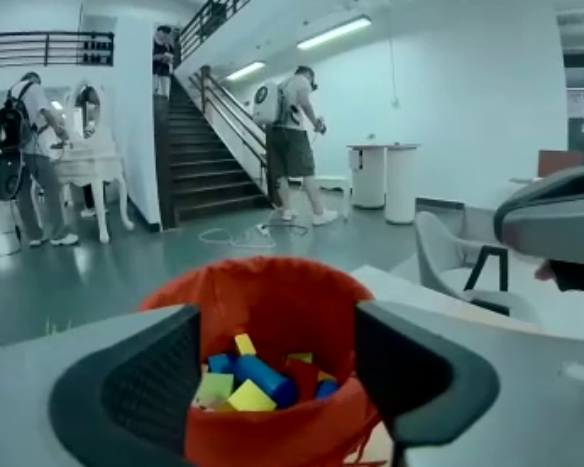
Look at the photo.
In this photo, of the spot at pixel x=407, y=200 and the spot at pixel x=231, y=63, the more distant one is the spot at pixel x=231, y=63.
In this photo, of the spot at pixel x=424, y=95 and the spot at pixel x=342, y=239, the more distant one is the spot at pixel x=424, y=95.
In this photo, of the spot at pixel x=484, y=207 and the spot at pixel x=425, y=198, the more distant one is the spot at pixel x=425, y=198.
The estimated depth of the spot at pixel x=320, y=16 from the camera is 2.66 m.
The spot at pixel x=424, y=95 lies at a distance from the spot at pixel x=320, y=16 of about 1.76 m.
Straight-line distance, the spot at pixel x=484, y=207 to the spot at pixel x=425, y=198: 0.72 m.
